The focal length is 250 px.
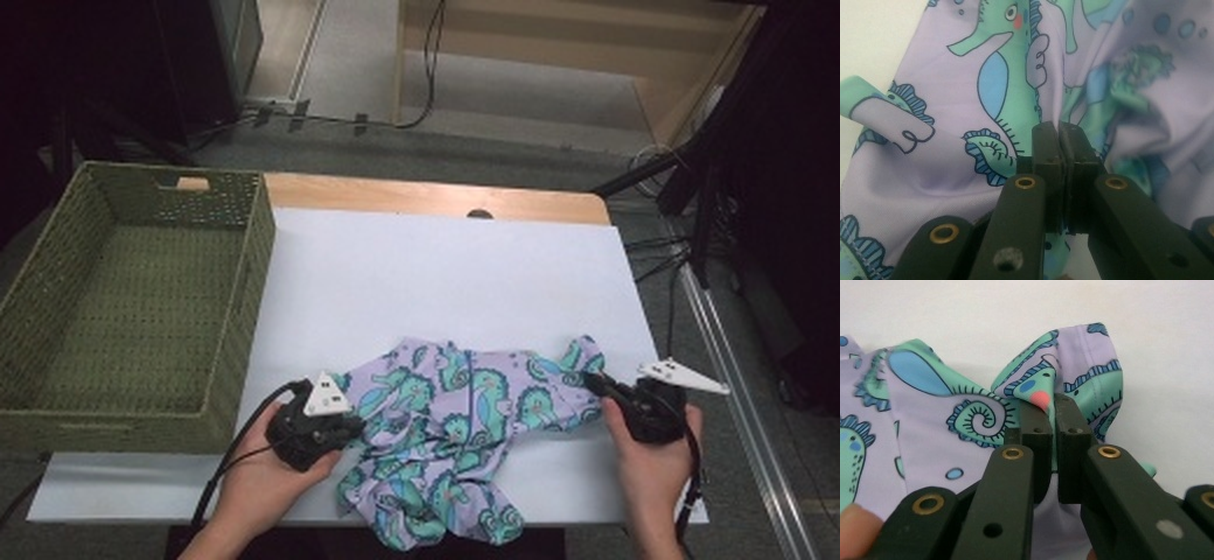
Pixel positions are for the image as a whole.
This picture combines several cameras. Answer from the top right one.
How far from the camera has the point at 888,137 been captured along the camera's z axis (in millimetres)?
89

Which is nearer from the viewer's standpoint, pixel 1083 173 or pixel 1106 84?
pixel 1083 173

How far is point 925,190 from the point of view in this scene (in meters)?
0.092

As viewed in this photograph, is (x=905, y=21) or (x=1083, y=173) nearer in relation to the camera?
(x=1083, y=173)

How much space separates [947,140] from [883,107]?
0.98 inches

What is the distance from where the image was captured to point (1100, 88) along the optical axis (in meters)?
0.120

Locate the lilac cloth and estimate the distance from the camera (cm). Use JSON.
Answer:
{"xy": [957, 88], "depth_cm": 11.4}

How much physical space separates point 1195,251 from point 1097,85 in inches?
3.36

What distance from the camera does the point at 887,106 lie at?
9.1cm

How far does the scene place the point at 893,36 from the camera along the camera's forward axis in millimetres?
135

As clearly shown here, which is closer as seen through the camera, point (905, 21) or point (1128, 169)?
point (1128, 169)

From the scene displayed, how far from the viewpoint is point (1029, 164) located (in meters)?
0.086

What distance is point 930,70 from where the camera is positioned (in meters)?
0.115

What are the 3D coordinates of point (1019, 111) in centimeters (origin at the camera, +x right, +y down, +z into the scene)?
(-0.3, -1.2, 11.1)

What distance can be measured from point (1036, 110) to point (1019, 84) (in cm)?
1.6

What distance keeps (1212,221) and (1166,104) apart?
0.203 feet

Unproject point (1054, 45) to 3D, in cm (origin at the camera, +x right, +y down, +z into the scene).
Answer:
(1.2, -4.3, 11.5)

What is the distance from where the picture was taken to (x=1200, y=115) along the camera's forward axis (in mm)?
107
